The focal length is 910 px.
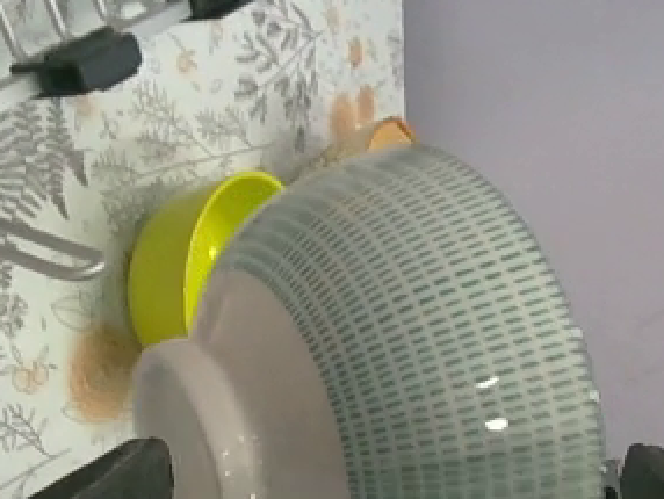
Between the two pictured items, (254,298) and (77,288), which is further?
(77,288)

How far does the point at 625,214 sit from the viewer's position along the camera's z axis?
2.319ft

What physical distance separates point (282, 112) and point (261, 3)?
6.3 centimetres

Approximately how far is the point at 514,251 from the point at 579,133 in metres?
0.59

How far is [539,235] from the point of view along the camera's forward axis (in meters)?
0.74

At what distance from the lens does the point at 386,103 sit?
69.9cm

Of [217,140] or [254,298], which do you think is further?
[217,140]

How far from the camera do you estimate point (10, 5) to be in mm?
376

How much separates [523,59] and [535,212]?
0.12 m

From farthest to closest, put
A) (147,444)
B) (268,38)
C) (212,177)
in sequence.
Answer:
(268,38)
(212,177)
(147,444)

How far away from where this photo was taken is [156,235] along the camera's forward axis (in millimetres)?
417

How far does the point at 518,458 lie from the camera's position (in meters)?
0.15

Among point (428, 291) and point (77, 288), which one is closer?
point (428, 291)

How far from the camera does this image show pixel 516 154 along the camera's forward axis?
73.9 centimetres

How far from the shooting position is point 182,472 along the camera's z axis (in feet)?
0.56

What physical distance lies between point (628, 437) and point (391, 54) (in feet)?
1.19

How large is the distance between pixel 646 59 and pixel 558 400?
23.53 inches

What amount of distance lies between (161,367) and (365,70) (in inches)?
20.25

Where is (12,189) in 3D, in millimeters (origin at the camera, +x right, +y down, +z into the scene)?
(-126, -23, 375)

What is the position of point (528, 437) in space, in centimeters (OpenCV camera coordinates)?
(3.2, 3.1, 14.6)

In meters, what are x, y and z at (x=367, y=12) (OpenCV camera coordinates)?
(0.027, -0.166, 0.665)

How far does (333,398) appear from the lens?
153 millimetres

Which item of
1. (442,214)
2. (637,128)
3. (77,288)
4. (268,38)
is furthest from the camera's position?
(637,128)
